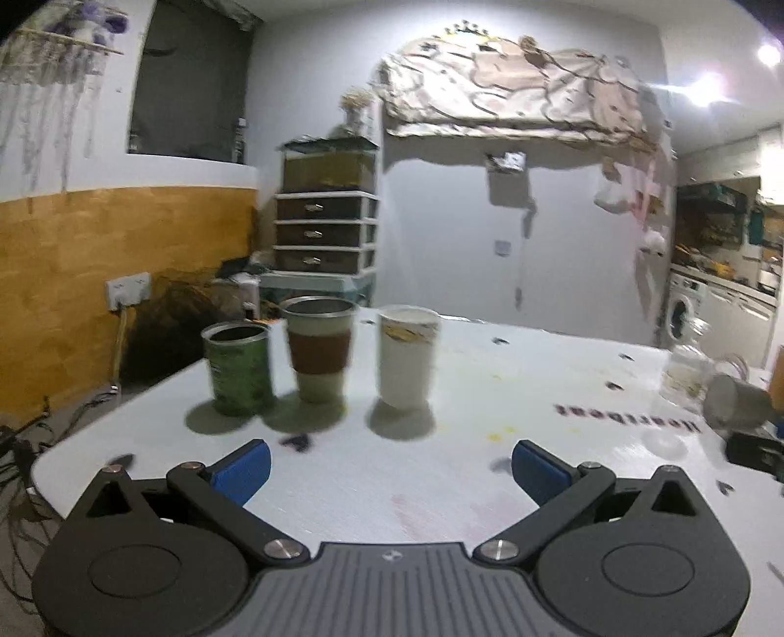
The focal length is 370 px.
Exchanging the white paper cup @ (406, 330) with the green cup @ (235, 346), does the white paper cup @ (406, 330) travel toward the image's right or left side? Left.
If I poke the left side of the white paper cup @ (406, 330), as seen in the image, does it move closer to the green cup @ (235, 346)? No.
